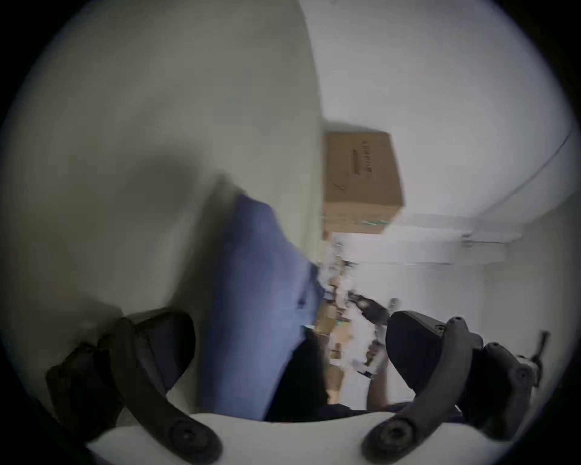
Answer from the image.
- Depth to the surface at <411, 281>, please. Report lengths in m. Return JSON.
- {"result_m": 2.90}
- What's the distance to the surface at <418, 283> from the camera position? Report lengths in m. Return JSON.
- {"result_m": 2.84}
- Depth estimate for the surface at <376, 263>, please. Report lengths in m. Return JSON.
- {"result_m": 3.17}
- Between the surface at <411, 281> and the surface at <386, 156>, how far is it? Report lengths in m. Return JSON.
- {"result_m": 3.08}
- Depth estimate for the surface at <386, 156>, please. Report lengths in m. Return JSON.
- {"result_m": 0.93}
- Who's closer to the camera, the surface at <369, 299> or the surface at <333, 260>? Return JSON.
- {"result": "surface at <369, 299>"}
